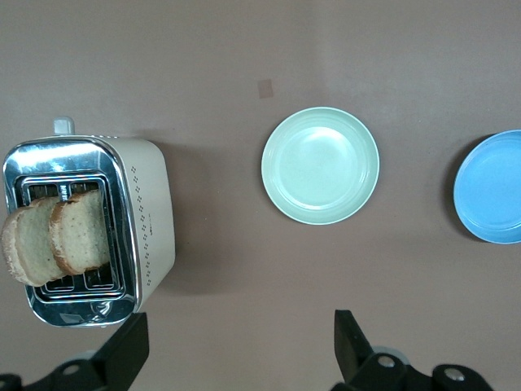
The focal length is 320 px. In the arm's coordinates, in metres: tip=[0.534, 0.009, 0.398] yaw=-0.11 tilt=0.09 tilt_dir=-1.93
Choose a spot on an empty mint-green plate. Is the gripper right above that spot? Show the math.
Empty mint-green plate: pixel (319, 166)
Spot straight below the gripper: (262, 193)
Offset right in the image ≈ 0.100 m
Offset up in the image ≈ 0.046 m
Image right, in the arm's axes = (cos(yaw), sin(yaw)) = (cos(-0.11), sin(-0.11)) = (0.994, -0.110)
Image up, in the arm's axes = (-sin(yaw), cos(yaw)) = (0.110, 0.994)
Move = offset right · image right + offset up · image up = 0.100 · (0.994, -0.110) + 0.046 · (0.110, 0.994) = (0.104, 0.035) m
Goal = tip + move = (0.534, 0.009) + (0.104, 0.035) = (0.638, 0.044) m
Length of the move = √(0.104² + 0.035²) = 0.110 m
Lined up (within 0.02 m)? 0.110 ≥ 0.02, so no
